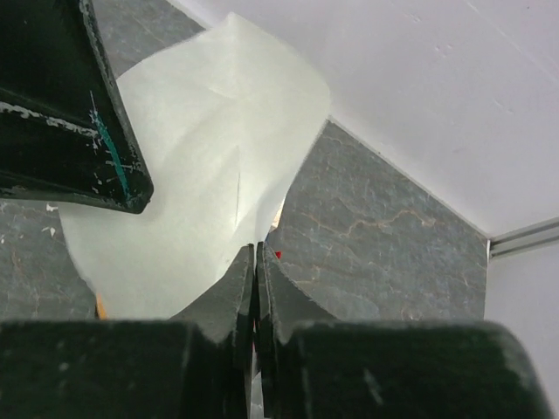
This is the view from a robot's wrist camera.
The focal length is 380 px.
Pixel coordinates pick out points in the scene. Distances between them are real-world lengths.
The point at <511, 206> and the point at <473, 211> are 5.7cm apart.
The point at <331, 136> and the point at <198, 140> are 47.3cm apart.
The point at <199, 21> and the point at <424, 64> are 32.8cm apart.
Between the point at <522, 65> and the point at <331, 136>, the one lying at greater depth is the point at <331, 136>.
The range from the camera to the point at <199, 21> is 55.9cm.
Comparing how far the point at <198, 140> and the point at <473, 211> are from the camera, the farther is the point at <473, 211>.
Of the two, the point at <424, 64> and the point at <511, 206>, the one nearest the camera is the point at <424, 64>.
